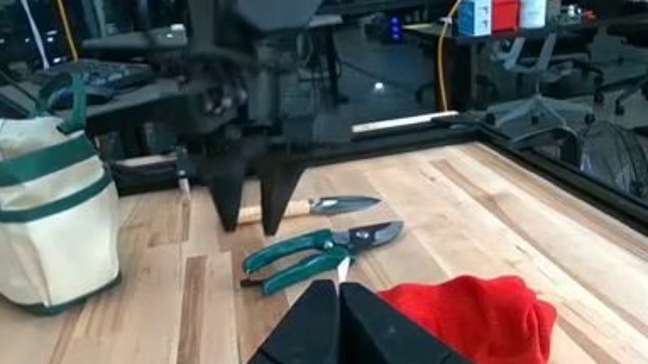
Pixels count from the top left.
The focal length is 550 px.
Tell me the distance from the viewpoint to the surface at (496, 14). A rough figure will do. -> The surface at (496, 14) sits about 256 cm away.
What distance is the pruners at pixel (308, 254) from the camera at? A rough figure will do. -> I'd estimate 52 cm.
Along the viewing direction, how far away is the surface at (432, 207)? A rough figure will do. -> That's 60 cm.
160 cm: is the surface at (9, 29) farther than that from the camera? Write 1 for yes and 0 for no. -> 1
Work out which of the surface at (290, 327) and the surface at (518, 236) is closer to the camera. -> The nearer one is the surface at (290, 327).
